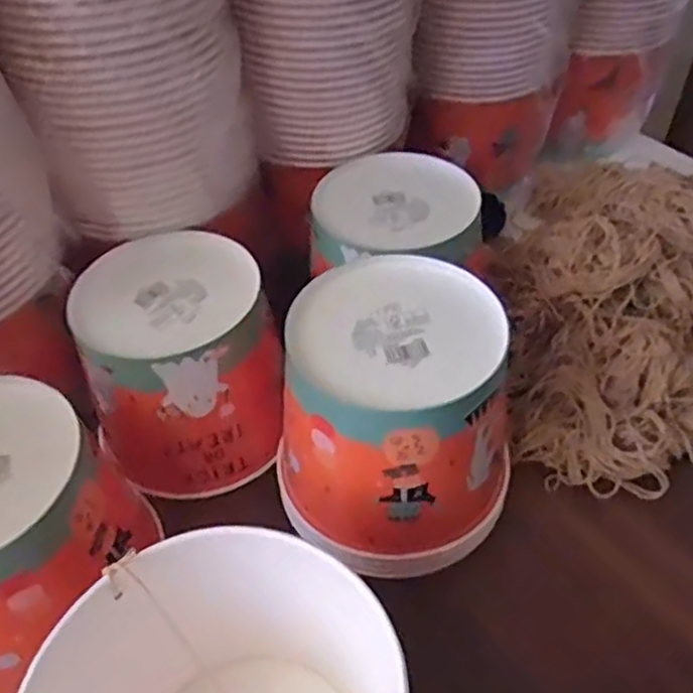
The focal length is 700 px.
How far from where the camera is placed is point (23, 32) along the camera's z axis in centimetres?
40.4

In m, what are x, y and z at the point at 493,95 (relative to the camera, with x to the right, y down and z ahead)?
(0.136, -0.233, 0.646)

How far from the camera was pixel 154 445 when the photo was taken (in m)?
0.488

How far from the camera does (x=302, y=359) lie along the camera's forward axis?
398mm

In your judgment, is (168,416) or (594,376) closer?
(168,416)

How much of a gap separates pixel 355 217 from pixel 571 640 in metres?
0.327

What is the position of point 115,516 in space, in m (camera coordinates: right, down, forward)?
(-0.142, 0.104, 0.428)

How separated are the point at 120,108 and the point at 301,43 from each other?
148mm

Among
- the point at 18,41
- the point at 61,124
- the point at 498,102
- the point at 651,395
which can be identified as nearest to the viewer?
the point at 18,41

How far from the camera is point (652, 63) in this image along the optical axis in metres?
0.718

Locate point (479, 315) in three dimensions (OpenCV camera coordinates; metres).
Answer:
(0.080, -0.018, 0.417)

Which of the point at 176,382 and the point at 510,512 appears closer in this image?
the point at 176,382

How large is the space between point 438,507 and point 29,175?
0.331m

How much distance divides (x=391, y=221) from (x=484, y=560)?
258 millimetres

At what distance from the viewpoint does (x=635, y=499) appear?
19.72 inches

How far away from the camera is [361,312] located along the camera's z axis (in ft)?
1.421

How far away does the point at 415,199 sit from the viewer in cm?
54.9

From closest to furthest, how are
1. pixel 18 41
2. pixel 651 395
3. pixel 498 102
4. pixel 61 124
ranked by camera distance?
pixel 18 41
pixel 61 124
pixel 651 395
pixel 498 102

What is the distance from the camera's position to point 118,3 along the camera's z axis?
0.400 meters

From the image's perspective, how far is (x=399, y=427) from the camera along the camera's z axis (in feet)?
1.223

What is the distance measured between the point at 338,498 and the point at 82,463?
152mm

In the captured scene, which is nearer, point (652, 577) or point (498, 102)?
point (652, 577)

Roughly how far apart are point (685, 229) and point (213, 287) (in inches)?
15.63
